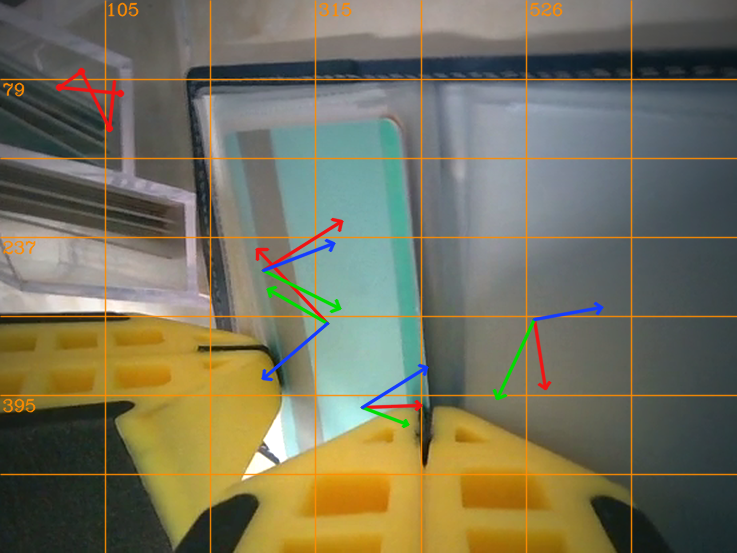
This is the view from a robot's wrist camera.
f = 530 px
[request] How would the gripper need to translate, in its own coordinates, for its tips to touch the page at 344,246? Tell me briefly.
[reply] 0.6 inches left, 1.1 inches up and 0.7 inches forward.
